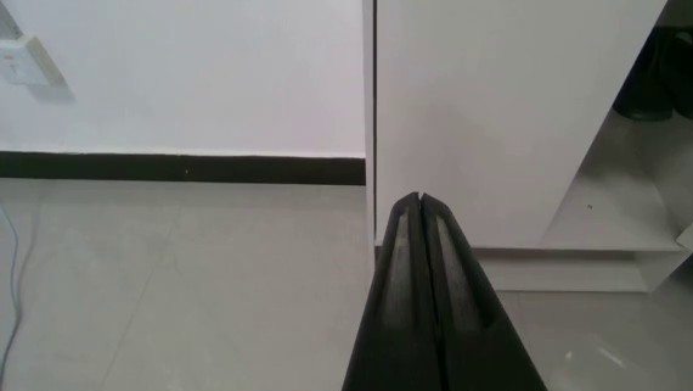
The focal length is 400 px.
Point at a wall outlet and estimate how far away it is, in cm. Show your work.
Position in the image: (28, 67)
Opposite edges: (31, 37), (31, 84)
Apparent span = 84 − 37 = 47 px
Real span ≈ 6.4 cm
Distance = focal length × real span ÷ apparent span = 400 × 6.4 ÷ 47 = 54.5 cm
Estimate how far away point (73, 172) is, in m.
0.672
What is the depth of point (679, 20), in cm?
49.9
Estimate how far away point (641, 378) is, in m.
0.540
